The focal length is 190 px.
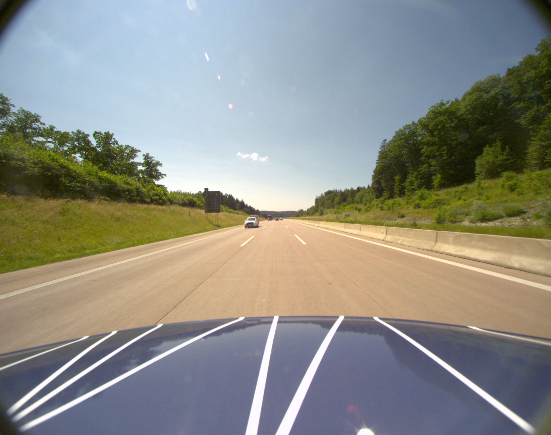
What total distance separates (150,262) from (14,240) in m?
8.27

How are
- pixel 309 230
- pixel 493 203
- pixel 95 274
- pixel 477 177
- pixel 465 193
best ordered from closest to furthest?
1. pixel 95 274
2. pixel 309 230
3. pixel 493 203
4. pixel 465 193
5. pixel 477 177

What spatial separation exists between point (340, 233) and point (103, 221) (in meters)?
20.4

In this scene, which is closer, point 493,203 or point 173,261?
point 173,261

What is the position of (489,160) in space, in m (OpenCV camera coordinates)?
(50.26, -14.04, 45.77)

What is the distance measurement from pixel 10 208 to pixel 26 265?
764cm

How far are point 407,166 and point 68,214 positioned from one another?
316ft

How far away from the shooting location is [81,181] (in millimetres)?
18762

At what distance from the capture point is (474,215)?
97.8 ft

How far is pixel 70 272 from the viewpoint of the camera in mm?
6533

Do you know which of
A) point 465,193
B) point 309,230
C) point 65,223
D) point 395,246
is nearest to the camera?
point 395,246

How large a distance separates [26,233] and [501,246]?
19.8 m

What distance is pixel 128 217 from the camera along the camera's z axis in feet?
62.5

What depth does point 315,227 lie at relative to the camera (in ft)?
91.8

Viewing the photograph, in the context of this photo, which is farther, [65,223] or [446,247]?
[65,223]

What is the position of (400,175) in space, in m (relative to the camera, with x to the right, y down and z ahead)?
(50.50, -18.12, 78.70)

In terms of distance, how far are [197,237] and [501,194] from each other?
48.7m

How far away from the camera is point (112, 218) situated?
58.2 feet

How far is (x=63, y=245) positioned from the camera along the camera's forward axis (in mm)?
11097

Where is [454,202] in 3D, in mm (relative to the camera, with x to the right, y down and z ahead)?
(36080, -3470, 39335)

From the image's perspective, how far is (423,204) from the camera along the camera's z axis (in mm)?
45775

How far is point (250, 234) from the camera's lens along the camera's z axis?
740 inches

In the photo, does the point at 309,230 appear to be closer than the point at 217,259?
No
